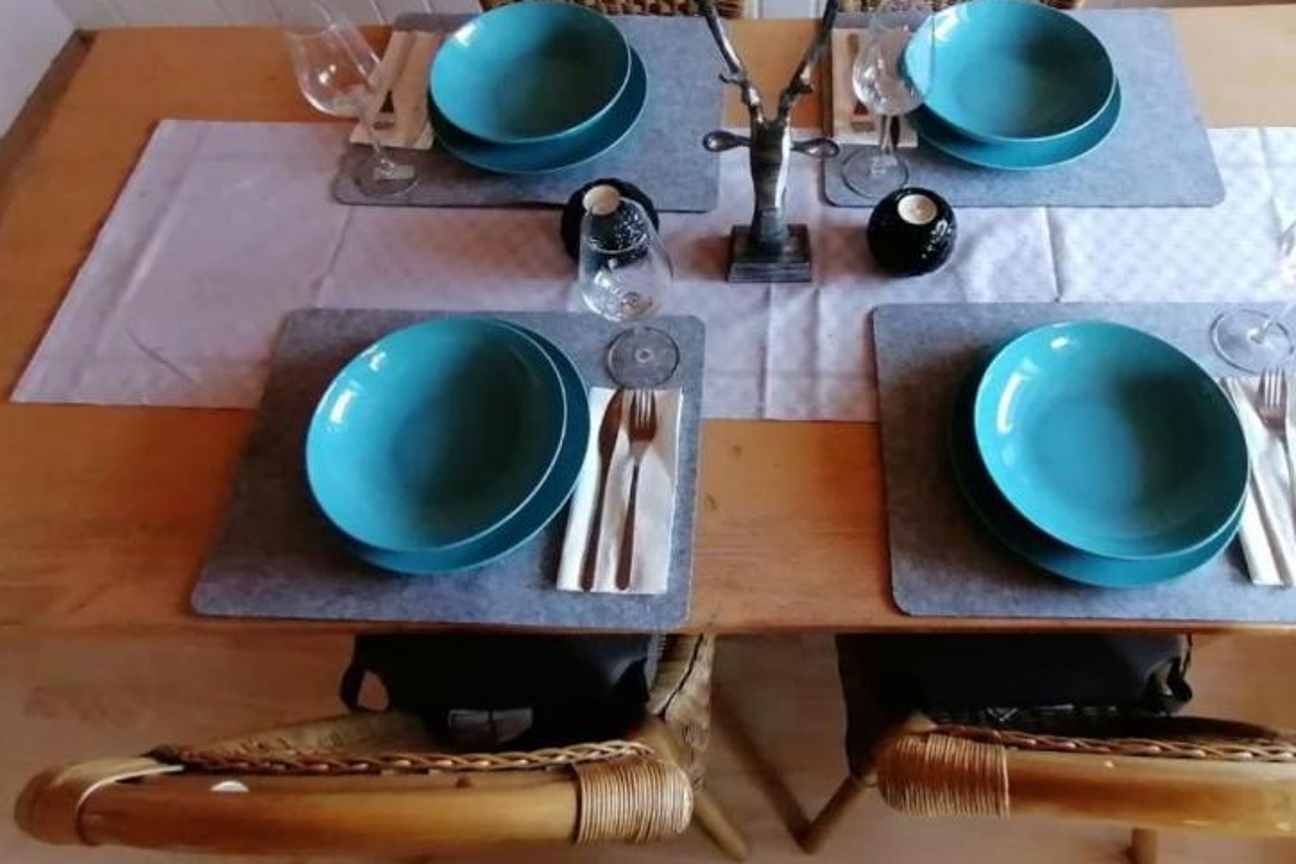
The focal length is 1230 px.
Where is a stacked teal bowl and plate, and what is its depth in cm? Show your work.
Pixel: (1099, 453)
Opposite edges: (956, 396), (1239, 516)
Size in the image = sqrt((1239 - 956)^2 + (516 - 396)^2) = 307 px
Physical size: about 24.5 cm
Depth = focal length * physical size / size in the image = 1230 * 24.5 / 307 = 98.2 cm
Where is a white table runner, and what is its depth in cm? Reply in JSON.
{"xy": [761, 340], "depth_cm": 106.2}
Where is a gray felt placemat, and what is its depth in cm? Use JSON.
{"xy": [1015, 587], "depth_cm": 93.1}
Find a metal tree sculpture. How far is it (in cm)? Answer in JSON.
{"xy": [767, 131], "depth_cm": 101.2}
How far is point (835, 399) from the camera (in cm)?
102.8
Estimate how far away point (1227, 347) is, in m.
1.042
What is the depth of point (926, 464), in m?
0.987
